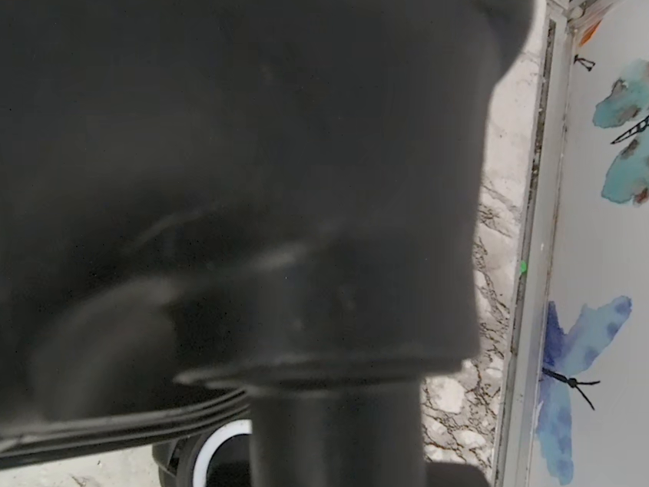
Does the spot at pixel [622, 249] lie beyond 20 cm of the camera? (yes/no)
Yes
